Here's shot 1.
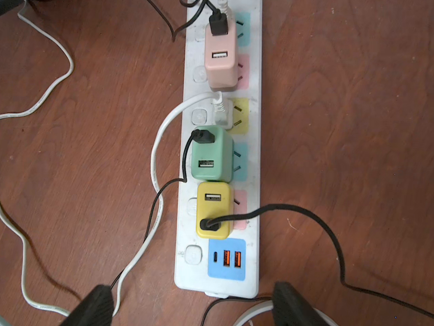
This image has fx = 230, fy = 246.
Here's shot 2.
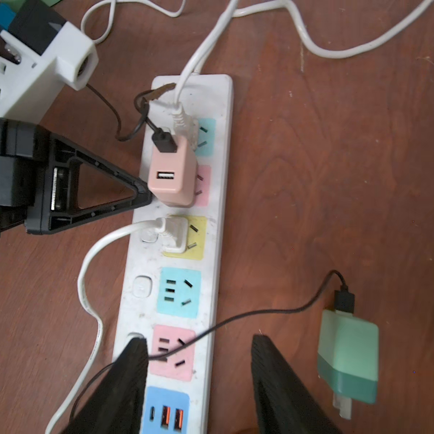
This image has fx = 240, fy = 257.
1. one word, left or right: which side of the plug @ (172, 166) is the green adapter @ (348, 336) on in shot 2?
right
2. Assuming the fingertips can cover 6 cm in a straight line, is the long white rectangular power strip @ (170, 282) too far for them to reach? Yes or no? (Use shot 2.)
yes
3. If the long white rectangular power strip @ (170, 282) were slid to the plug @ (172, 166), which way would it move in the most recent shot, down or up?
up
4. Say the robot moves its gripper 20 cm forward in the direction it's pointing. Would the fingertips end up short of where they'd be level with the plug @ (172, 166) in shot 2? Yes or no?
no
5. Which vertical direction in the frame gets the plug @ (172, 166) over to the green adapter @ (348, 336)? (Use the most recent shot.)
down
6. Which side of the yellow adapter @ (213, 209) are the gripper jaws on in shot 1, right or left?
left
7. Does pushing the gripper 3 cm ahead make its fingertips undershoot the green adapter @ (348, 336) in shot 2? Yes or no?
yes
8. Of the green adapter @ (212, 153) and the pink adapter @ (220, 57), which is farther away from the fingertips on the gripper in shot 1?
pink adapter
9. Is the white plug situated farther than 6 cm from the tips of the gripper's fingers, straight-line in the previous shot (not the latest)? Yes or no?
yes
